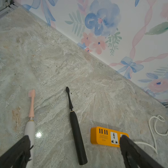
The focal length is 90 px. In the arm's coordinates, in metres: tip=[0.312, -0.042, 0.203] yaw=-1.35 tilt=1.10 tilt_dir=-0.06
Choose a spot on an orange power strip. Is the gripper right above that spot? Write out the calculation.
Orange power strip: pixel (103, 136)
Where the gripper would land: (38, 144)
Gap right in the image: about 0.191 m
Gap up in the image: about 0.023 m
Image right, in the arm's axes = (cos(yaw), sin(yaw)) = (cos(-1.35), sin(-1.35)) = (0.219, -0.976)
Image up, in the arm's axes = (-sin(yaw), cos(yaw)) = (0.976, 0.219)
Move = gap right * image right + gap up * image up = 0.191 * (0.219, -0.976) + 0.023 * (0.976, 0.219) = (0.064, -0.181) m
New position = tip + move = (0.312, -0.042) + (0.064, -0.181) = (0.376, -0.223) m
Distance to move = sqrt(0.064^2 + (-0.181)^2) = 0.192 m
Lined up (within 0.02 m)? 0.192 >= 0.02, so no
